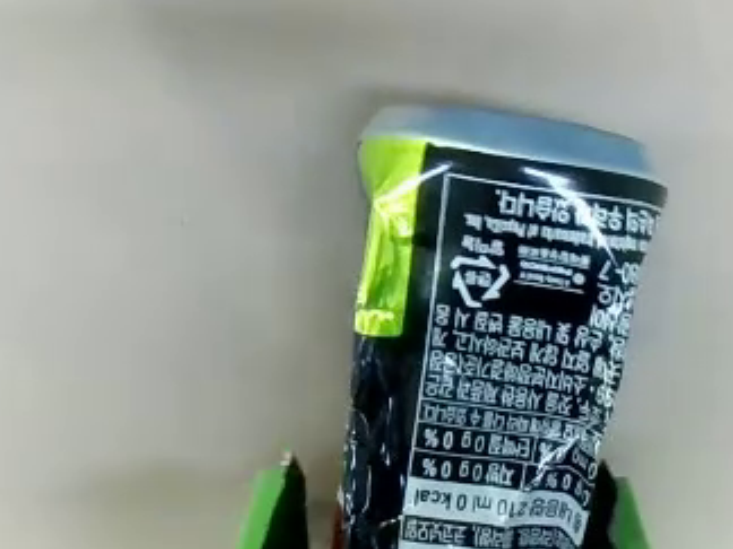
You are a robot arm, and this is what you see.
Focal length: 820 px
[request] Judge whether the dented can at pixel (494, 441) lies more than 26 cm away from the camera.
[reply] No
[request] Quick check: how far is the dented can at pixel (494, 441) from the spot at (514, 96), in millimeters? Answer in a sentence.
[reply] The real-world distance between the dented can at pixel (494, 441) and the spot at (514, 96) is approximately 70 mm.
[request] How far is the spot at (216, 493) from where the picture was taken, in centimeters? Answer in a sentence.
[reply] From the lens, the spot at (216, 493) is about 16.0 cm away.
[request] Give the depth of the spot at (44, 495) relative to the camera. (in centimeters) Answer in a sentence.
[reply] The spot at (44, 495) appears at a camera distance of 15.8 cm.
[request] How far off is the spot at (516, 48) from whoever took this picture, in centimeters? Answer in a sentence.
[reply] From where the picture was taken, the spot at (516, 48) is about 15.2 cm away.
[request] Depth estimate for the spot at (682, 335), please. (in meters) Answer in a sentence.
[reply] The spot at (682, 335) has a depth from the camera of 0.162 m.
